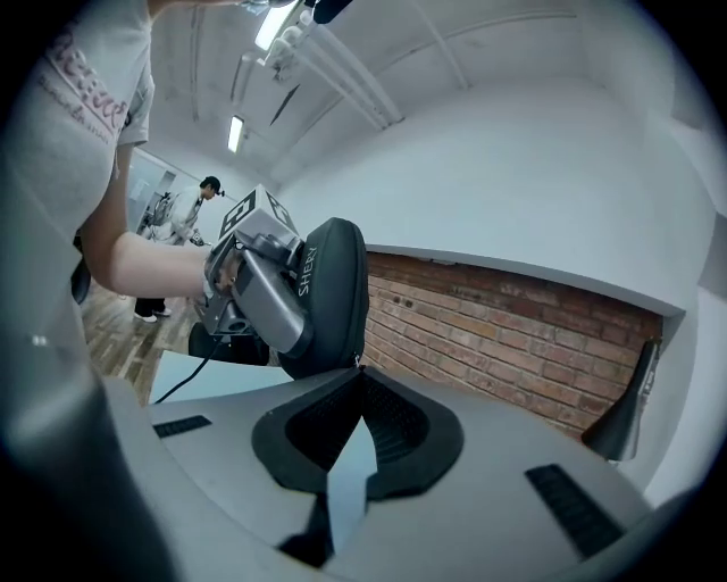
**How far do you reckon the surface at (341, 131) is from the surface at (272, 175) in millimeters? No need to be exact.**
2337

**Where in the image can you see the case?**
(334, 291)

